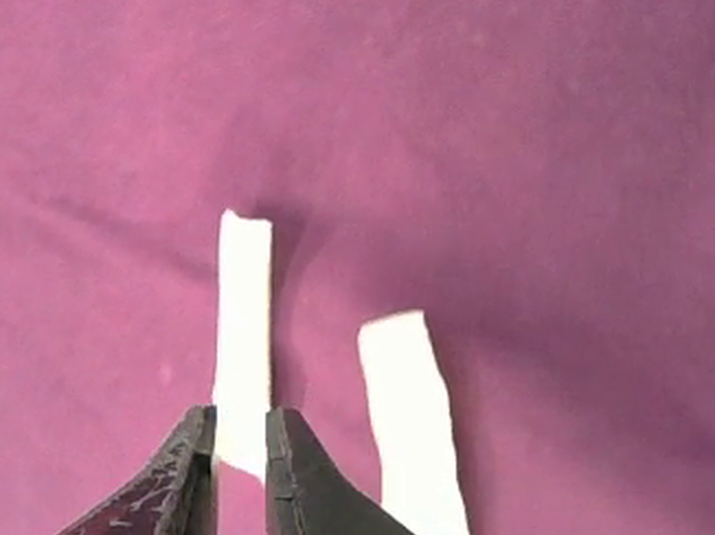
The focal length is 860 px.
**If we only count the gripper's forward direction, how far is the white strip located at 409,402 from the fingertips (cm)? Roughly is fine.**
2 cm along the approach axis.

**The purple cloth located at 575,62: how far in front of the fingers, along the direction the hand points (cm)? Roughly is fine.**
Something like 5 cm.

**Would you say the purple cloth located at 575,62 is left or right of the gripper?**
Right for the purple cloth located at 575,62.

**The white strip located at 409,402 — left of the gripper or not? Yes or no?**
no

